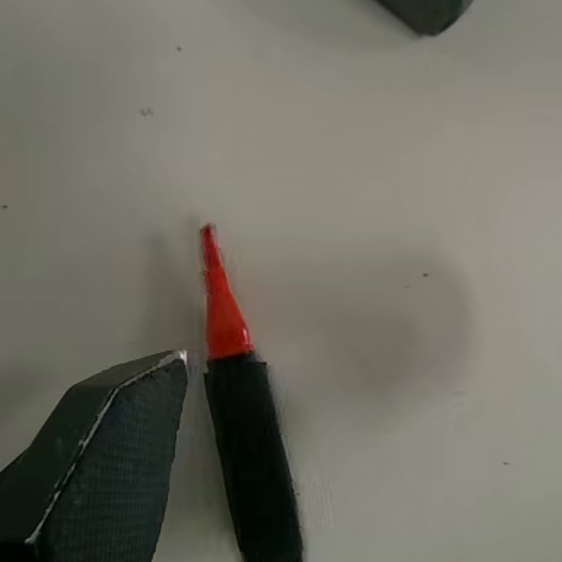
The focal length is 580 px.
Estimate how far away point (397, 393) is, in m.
0.131
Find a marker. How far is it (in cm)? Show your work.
Pixel: (250, 450)
Edge pixels: (219, 455), (284, 442)
Size in the image = sqrt((284 - 219)**2 + (455 - 442)**2) = 66 px
True size ~ 1.3 cm
Depth = focal length * true size / size in the image = 580 * 1.3 / 66 = 11.4 cm
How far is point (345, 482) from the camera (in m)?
0.127
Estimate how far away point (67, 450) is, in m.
0.064
